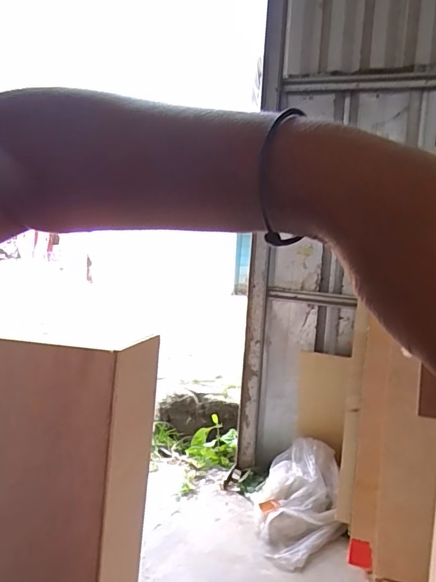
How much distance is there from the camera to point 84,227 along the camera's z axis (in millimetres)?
267

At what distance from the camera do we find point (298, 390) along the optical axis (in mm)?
1776

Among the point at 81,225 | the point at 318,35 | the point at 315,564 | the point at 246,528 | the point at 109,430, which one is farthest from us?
the point at 318,35

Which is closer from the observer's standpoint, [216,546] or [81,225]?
[81,225]

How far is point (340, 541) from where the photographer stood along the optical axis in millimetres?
1360

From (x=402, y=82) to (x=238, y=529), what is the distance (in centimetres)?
169.9

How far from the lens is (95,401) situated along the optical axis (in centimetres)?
54.1

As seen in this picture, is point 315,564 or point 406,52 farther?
point 406,52

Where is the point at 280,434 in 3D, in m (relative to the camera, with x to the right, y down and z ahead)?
(0.247, 0.568, 1.776)

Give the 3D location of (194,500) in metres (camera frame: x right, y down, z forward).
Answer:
(-0.083, 0.734, 1.574)

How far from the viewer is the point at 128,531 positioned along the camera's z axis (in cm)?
62.0

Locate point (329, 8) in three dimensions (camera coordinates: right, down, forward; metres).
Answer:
(0.466, -1.176, 1.859)

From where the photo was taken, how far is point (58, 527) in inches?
21.30

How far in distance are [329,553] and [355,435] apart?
349mm

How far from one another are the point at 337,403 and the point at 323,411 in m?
0.067

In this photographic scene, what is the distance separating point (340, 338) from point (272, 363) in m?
0.291

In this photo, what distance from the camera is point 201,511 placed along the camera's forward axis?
4.978 feet

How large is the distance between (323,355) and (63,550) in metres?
1.334

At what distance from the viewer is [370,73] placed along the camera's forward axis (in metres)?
1.739

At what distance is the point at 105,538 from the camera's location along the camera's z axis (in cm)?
53.4

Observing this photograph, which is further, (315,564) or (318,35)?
(318,35)

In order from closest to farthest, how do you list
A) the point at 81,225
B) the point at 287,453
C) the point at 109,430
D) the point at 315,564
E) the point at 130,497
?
1. the point at 81,225
2. the point at 109,430
3. the point at 130,497
4. the point at 315,564
5. the point at 287,453

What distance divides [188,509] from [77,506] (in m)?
1.095
